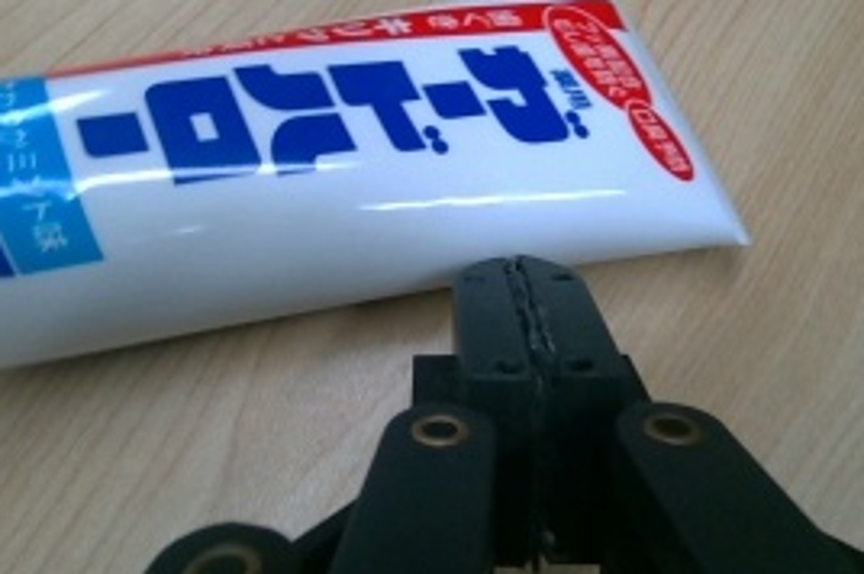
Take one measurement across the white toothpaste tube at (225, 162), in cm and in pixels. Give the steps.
Real size ≈ 4.2 cm
Endpoints: (206, 49), (251, 316)
Size in pixels = √((251 − 206)² + (316 − 49)²) = 271 px
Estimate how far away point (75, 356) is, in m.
0.12
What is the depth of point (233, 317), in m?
0.11
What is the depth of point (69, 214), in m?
0.09
